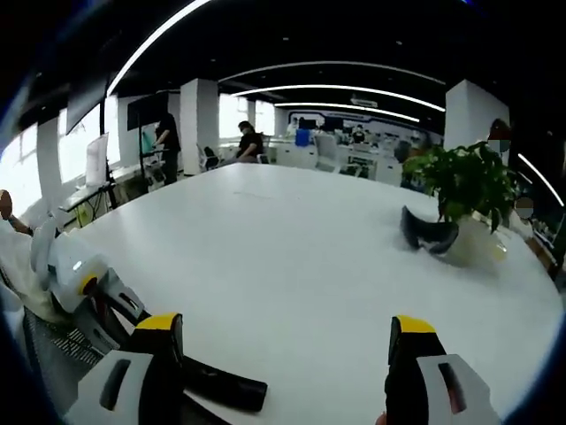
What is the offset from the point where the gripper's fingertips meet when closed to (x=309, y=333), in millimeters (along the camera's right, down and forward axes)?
(22, 86, 92)

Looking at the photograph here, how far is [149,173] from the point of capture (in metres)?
1.770

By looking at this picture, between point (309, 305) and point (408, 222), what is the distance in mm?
323

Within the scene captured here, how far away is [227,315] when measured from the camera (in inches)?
9.40

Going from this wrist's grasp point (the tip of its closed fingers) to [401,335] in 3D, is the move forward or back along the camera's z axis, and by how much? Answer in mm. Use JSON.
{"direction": "back", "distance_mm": 57}

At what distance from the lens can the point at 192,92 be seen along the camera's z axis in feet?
9.675

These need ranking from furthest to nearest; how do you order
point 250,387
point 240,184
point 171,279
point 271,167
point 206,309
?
point 271,167, point 240,184, point 171,279, point 206,309, point 250,387

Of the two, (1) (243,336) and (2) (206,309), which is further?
(2) (206,309)

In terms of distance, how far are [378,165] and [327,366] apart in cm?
270.1

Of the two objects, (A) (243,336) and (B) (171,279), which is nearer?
(A) (243,336)

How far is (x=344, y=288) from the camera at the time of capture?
0.294 m

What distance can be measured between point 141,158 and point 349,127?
5124 mm

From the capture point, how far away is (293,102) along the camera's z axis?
499.3cm

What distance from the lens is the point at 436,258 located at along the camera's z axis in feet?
1.150

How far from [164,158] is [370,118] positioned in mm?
5439

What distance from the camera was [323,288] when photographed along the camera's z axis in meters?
0.294

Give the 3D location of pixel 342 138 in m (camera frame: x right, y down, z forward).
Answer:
(1.486, -2.278, 4.221)

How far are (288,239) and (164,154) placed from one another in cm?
228.3

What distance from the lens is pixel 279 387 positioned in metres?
0.152

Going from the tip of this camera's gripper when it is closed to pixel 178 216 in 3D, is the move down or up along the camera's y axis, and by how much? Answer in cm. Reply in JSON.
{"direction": "up", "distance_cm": 9.0}

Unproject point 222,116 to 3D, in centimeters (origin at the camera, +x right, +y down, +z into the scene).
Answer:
(-161.2, -289.1, 403.7)

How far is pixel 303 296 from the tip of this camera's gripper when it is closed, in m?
0.162

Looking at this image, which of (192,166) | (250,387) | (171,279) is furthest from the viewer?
(192,166)

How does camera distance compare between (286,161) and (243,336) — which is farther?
(286,161)

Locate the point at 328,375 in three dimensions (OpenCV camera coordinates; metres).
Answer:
(0.051, 0.173, 0.163)

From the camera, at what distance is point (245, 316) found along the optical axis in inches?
9.47

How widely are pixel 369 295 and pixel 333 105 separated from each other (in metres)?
6.043
